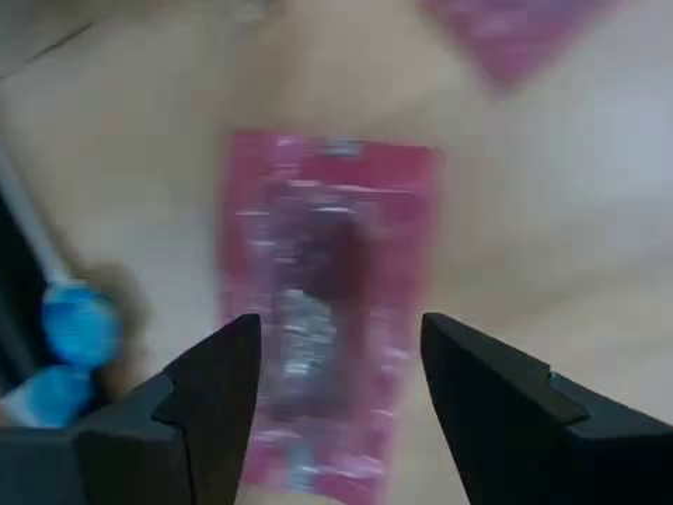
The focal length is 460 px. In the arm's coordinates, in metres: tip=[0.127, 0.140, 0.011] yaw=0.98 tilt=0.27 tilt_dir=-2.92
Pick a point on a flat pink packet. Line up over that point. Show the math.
Flat pink packet: pixel (324, 303)
Going straight down, the gripper lands at: (357, 307)
Offset right in the image ≈ -0.010 m
Offset up in the image ≈ 0.001 m
Image right, in the arm's axes = (cos(yaw), sin(yaw)) = (cos(0.98), sin(0.98)) = (0.557, 0.830)
Image up, in the arm's axes = (-sin(yaw), cos(yaw)) = (-0.830, 0.557)
Move = offset right · image right + offset up · image up = -0.010 · (0.557, 0.830) + 0.001 · (-0.830, 0.557) = (-0.006, -0.008) m
Target = tip + move = (0.127, 0.140) + (-0.006, -0.008) = (0.121, 0.132) m
Length of the move = √((-0.006)² + (-0.008)²) = 0.010 m
Lined up to begin with (within 0.02 m)? 0.010 < 0.02, so yes
